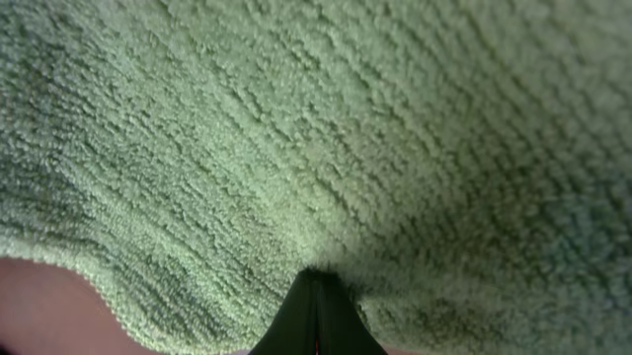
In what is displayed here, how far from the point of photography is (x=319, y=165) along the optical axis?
3.11 inches

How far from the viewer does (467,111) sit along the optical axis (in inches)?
2.64

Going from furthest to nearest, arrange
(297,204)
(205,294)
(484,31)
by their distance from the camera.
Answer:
(205,294), (297,204), (484,31)

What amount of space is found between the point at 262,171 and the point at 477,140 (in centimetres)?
5.1

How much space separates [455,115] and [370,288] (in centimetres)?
5.1

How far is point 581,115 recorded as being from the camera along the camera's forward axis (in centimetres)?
6.1

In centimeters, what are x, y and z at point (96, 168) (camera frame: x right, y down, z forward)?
(-6.9, -0.3, 10.1)

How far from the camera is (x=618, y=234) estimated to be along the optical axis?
2.61 inches

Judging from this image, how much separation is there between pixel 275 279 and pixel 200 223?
28mm

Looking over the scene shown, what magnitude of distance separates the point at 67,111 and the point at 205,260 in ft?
0.202

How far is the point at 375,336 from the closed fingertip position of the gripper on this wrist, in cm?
2.4

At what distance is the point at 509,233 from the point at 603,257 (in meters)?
0.019

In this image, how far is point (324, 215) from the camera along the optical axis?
0.083m

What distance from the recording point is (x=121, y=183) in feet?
0.329

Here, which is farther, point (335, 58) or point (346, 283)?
point (346, 283)

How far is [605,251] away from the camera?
0.068 metres

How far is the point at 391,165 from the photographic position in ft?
0.244

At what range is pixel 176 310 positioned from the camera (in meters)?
0.117

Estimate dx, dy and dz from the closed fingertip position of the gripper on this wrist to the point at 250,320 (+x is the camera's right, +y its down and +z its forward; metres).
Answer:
(-0.021, 0.014, 0.013)

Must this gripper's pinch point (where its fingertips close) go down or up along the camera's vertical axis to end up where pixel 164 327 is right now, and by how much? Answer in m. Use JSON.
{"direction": "down", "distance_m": 0.024}

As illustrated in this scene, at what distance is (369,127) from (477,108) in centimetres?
2.2

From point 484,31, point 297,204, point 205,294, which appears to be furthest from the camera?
point 205,294

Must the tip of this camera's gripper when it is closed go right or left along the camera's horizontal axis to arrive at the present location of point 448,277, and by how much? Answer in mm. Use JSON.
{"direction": "right", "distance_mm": 35}

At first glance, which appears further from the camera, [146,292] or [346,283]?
[146,292]

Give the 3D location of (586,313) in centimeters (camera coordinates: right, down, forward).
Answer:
(6.3, 3.2, 7.4)

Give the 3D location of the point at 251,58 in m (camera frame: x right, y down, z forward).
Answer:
(-0.014, -0.027, 0.074)

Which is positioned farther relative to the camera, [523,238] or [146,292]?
[146,292]
